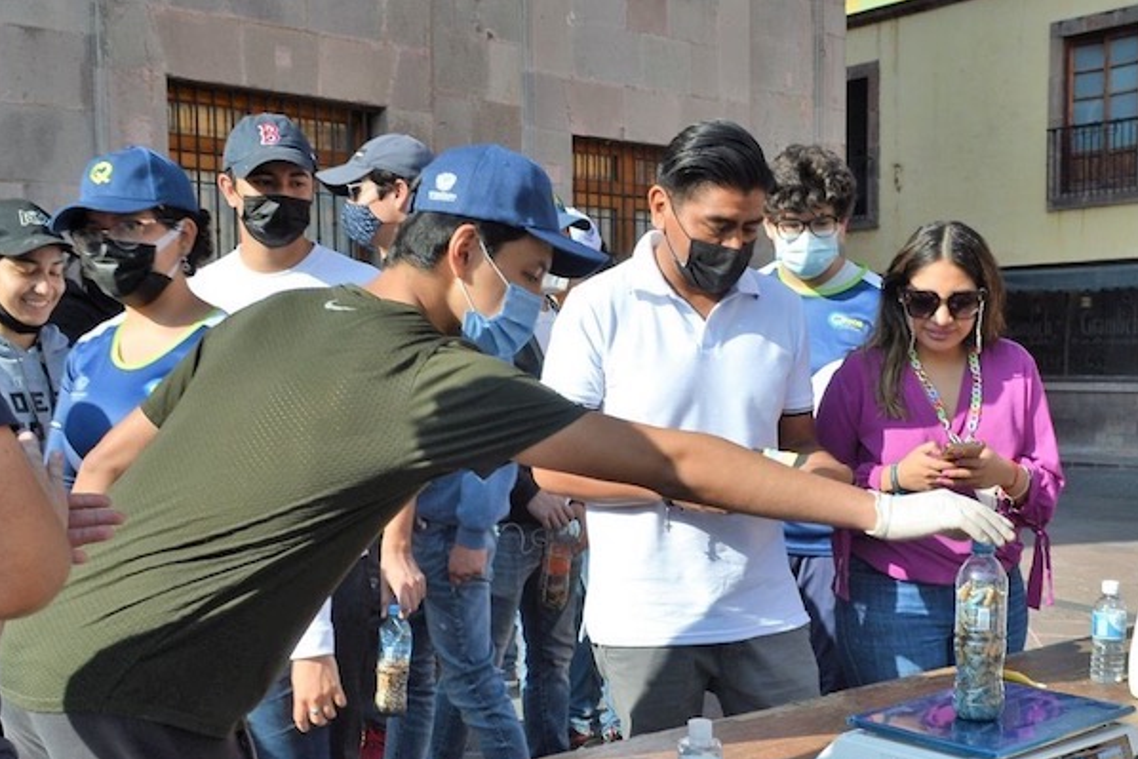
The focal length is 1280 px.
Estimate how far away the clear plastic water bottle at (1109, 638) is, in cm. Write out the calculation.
Edge pixels: (1110, 579), (1107, 684)
Actual span ≈ 24.4 cm
Apparent span = √((1110 - 1107)² + (684 - 579)²) = 105 px
Distance = focal length · actual span / apparent span = 1280 · 24.4 / 105 = 297.4 cm
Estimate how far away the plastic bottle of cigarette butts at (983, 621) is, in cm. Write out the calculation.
Edge pixels: (980, 543), (980, 723)
Actual span ≈ 33.5 cm
Apparent span = 723 - 543 = 180 px
Distance = focal length · actual span / apparent span = 1280 · 33.5 / 180 = 238.2 cm
